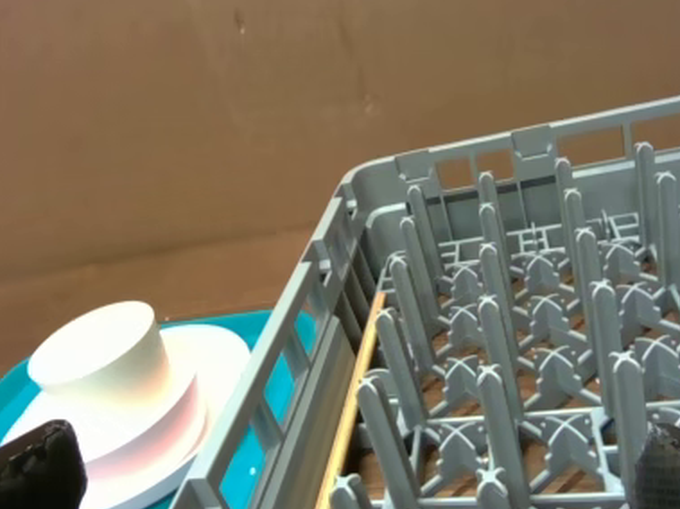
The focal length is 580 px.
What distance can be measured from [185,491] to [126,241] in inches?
22.57

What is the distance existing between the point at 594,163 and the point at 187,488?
0.368 metres

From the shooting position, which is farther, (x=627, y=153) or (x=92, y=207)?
(x=92, y=207)

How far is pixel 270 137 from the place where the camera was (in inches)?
24.54

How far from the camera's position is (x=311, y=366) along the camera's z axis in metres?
0.327

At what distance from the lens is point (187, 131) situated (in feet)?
2.111

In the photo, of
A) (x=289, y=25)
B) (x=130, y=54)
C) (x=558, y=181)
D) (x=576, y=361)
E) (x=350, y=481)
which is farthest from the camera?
(x=130, y=54)

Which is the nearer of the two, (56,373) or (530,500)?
(530,500)

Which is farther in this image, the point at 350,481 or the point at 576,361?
the point at 576,361

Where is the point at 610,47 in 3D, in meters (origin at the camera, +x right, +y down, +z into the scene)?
(0.242, -0.185, 0.506)

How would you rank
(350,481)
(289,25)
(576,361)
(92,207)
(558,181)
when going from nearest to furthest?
1. (350,481)
2. (576,361)
3. (558,181)
4. (289,25)
5. (92,207)

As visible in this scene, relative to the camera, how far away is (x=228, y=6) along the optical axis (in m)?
0.564

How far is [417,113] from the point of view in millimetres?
576

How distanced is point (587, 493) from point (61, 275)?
706 millimetres

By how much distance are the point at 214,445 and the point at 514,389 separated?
0.528ft

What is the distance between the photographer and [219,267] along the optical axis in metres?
0.645

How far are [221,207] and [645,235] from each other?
45.1 cm

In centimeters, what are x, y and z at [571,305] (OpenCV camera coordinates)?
(15.3, 3.4, 38.0)

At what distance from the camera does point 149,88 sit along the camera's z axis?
0.627 m

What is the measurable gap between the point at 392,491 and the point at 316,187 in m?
0.412

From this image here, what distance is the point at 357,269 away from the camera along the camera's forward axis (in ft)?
1.468

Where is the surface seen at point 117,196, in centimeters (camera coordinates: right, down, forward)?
(-26.8, -7.1, 70.9)

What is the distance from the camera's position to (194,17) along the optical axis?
0.577 m
